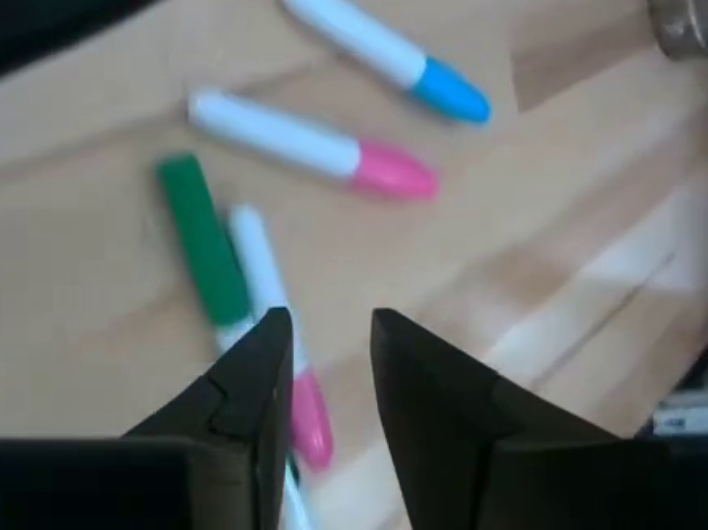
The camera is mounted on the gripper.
Question: If you were moving the green marker @ (202, 244) instead, would you move it left or right, as the camera sees it, to put it dead centre?
Answer: Right

Question: In pixel coordinates with the origin at the top-left and y increasing downward, which has the smaller y value: the green marker @ (202, 244) or the pink-capped marker @ (305, 411)?
Answer: The green marker

